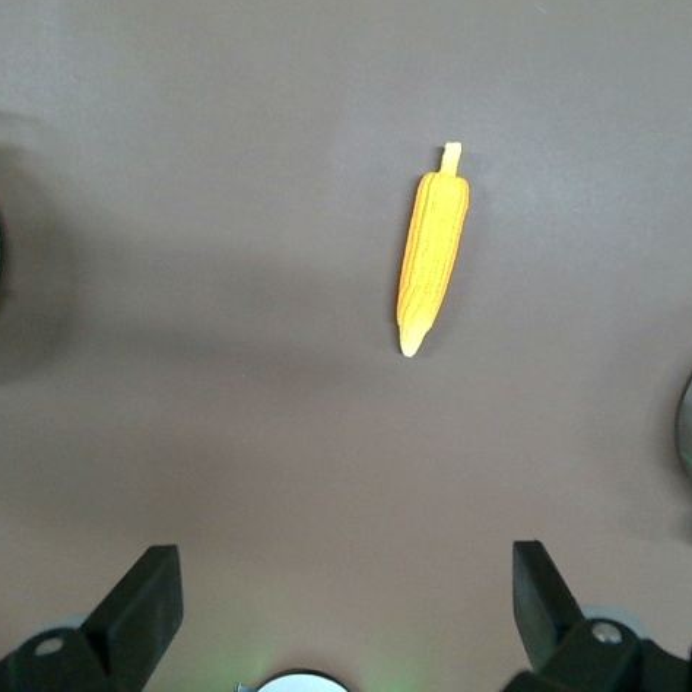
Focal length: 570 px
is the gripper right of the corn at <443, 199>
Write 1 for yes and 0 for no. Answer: 0
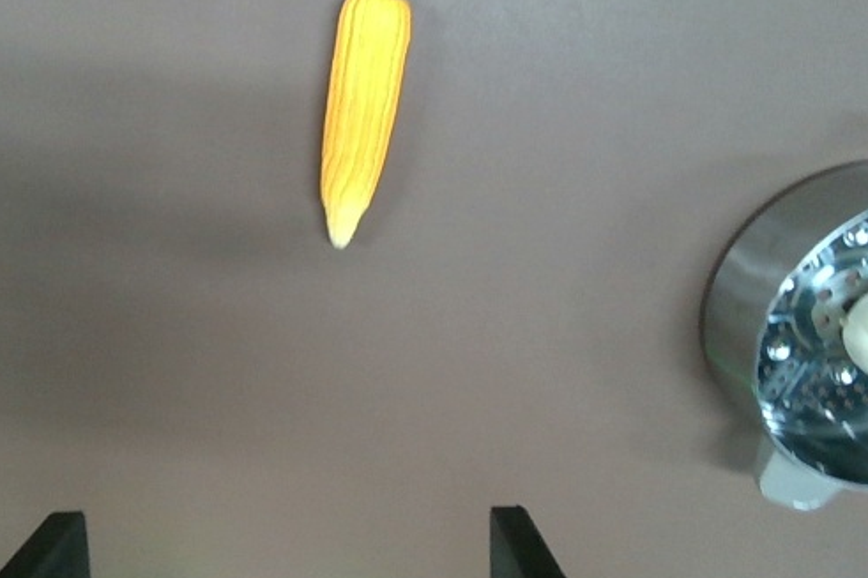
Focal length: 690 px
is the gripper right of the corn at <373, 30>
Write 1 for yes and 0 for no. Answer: 0
